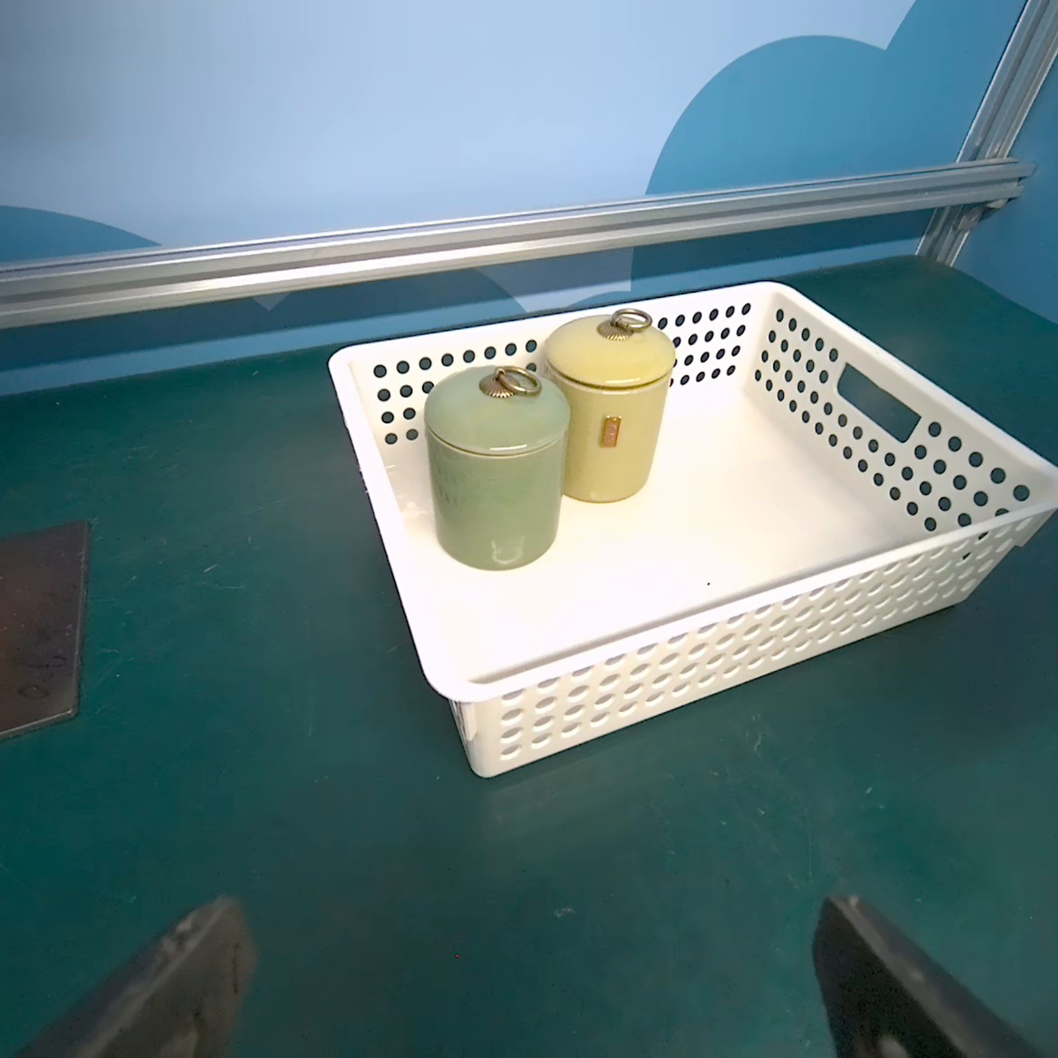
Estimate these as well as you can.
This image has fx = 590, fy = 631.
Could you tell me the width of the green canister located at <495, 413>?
A gripper closing on the green canister located at <495, 413> needs an opening of about 7.2 centimeters.
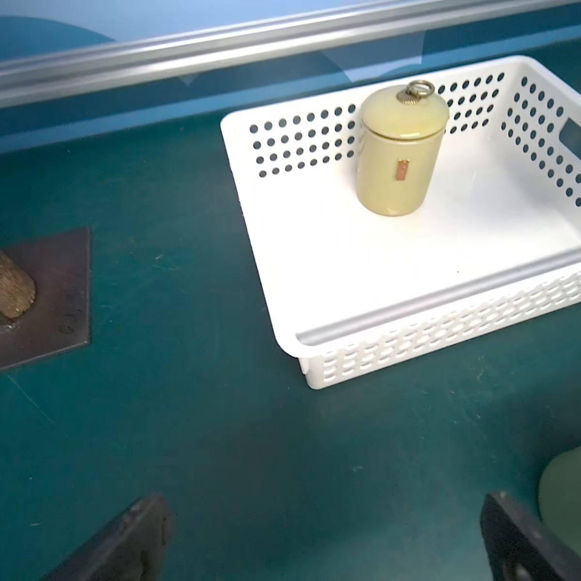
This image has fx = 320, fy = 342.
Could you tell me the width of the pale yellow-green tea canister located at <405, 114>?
A gripper closing on the pale yellow-green tea canister located at <405, 114> needs an opening of about 6.9 centimeters.
